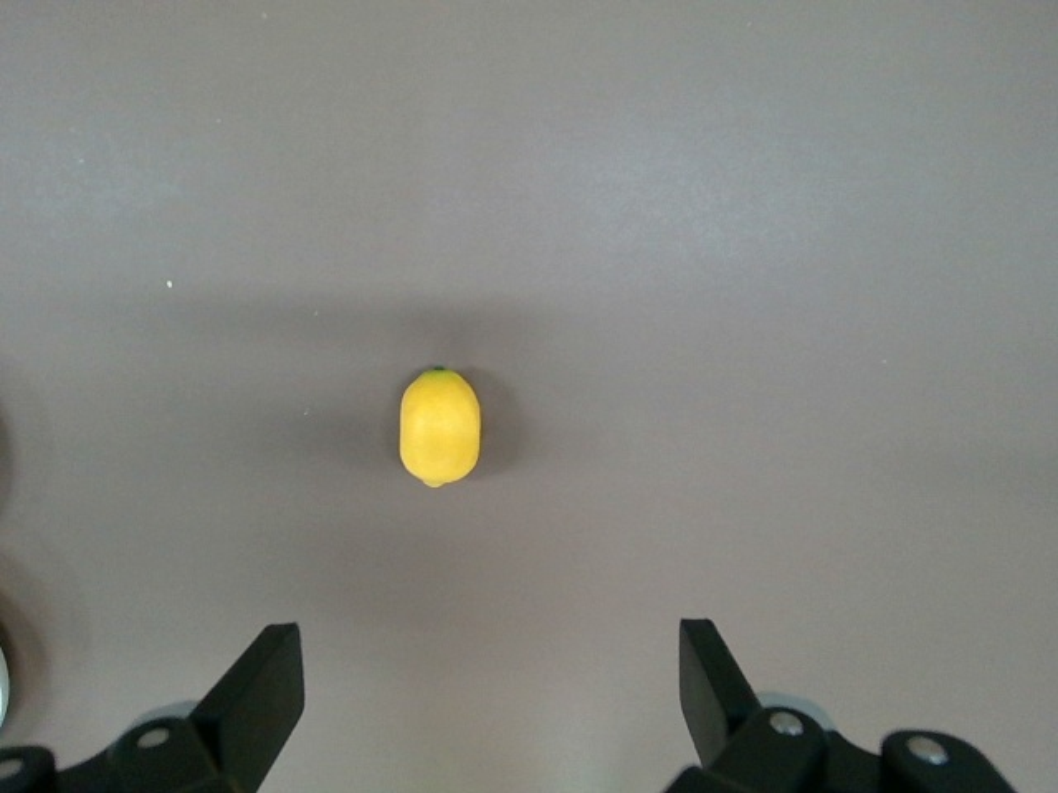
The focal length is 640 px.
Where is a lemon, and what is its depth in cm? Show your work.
Pixel: (438, 405)
Edge pixels: (440, 367), (440, 484)
Apparent size = 484 - 367 = 117 px
Real size ~ 8.7 cm
Distance = focal length * real size / apparent size = 640 * 8.7 / 117 = 47.6 cm
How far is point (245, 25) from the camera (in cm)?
45.5
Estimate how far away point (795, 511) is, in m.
0.519
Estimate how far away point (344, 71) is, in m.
0.460
